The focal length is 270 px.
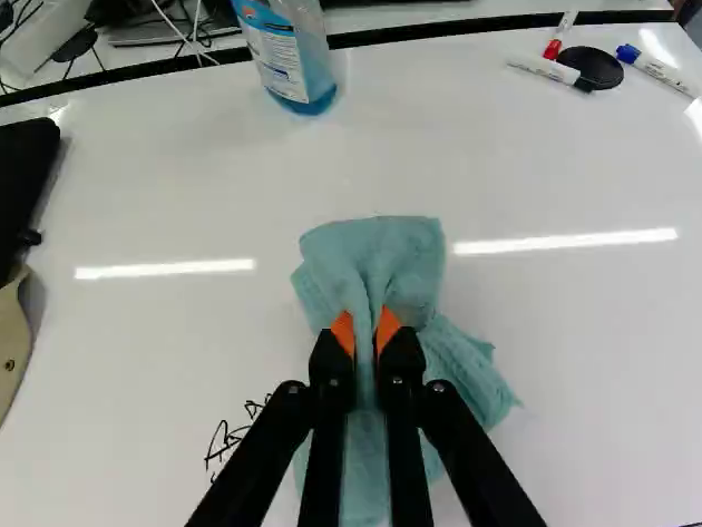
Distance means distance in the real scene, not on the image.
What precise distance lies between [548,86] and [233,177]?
1.413 feet

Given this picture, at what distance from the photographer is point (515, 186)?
0.970ft

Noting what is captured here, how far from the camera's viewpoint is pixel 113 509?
221 millimetres

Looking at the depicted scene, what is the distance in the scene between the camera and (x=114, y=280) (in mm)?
306

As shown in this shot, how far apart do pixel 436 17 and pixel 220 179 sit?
0.412 metres

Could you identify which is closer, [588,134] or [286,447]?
[286,447]

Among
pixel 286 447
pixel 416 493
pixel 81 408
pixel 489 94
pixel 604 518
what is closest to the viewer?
pixel 416 493

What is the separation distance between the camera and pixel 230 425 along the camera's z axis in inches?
9.34

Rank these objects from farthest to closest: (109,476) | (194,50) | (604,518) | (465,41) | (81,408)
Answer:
(194,50) > (465,41) > (81,408) > (109,476) > (604,518)

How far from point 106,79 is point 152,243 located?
1.145ft

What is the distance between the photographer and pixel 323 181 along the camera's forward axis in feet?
1.072

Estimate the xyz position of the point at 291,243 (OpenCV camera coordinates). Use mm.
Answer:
(-66, -22, 300)

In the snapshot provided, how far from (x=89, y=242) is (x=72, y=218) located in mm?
51

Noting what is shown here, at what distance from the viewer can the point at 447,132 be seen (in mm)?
335

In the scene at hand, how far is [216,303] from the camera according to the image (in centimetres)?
28.2

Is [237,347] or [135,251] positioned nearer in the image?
[237,347]

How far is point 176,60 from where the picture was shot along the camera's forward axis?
44.3 centimetres

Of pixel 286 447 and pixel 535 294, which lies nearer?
pixel 286 447

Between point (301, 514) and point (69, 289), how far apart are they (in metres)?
0.386

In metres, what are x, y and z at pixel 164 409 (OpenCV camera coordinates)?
(-0.175, 0.137, 0.249)

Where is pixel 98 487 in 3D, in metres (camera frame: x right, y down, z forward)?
(-0.227, 0.201, 0.229)

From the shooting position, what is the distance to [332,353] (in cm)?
12.1

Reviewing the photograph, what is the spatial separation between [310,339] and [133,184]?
0.314 m
